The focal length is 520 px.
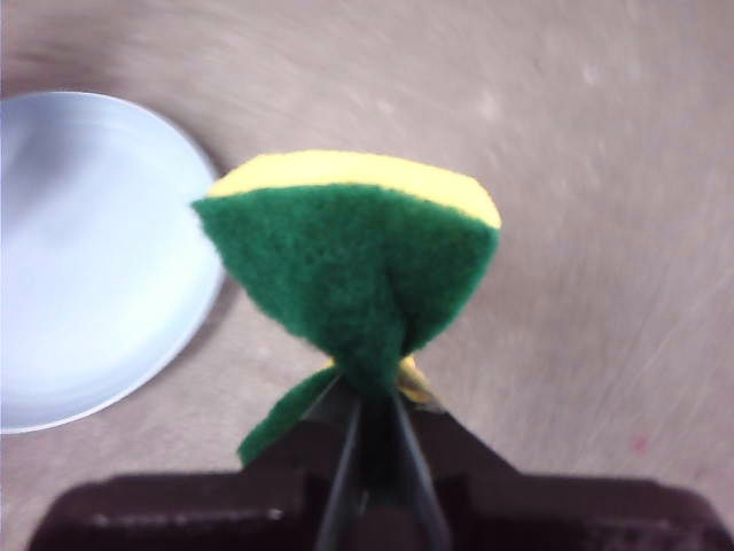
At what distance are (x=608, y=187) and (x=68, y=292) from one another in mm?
348

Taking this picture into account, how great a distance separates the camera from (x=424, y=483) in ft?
0.254

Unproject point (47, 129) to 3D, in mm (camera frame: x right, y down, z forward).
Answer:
(-203, -90, 320)

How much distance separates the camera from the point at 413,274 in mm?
108

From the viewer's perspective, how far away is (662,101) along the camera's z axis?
0.387 metres

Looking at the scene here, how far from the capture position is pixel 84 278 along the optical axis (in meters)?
0.300

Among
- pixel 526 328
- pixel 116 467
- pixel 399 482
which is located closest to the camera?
pixel 399 482

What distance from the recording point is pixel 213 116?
347mm

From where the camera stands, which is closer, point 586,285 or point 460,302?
point 460,302

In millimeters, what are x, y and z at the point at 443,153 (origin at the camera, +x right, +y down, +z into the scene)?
(46, -83, 355)

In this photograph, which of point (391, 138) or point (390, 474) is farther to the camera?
point (391, 138)

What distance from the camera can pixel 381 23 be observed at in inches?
15.24

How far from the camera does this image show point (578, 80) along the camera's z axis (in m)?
0.386

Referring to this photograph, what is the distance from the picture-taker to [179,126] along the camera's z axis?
1.123 feet

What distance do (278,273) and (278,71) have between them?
0.296 m

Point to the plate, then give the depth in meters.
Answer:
(80,264), 0.302 meters

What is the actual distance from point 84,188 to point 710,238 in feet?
1.336

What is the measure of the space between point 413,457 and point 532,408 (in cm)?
24.2
